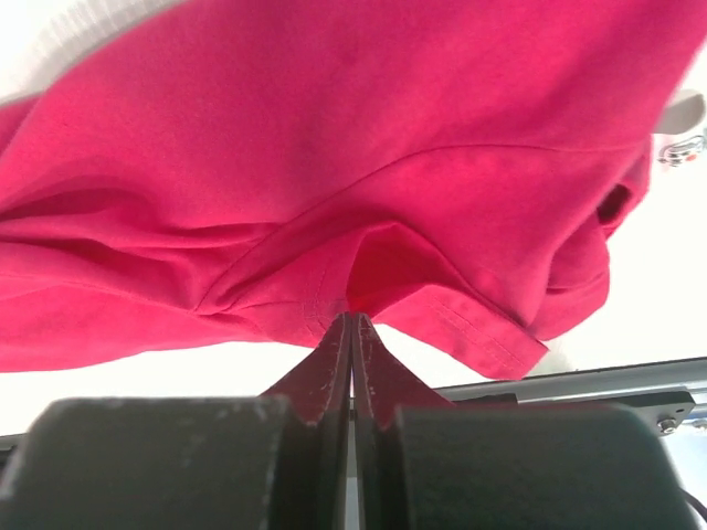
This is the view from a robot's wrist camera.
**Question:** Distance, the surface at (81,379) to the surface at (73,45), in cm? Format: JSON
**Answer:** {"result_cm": 24.6}

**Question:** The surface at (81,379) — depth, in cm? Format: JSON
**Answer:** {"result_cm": 30.7}

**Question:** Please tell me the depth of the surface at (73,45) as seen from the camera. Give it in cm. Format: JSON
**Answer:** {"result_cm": 14.6}

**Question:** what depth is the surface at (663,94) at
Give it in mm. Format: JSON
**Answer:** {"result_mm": 111}

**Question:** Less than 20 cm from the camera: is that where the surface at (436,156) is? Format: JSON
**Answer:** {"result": true}

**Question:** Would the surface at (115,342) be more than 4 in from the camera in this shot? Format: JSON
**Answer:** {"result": true}

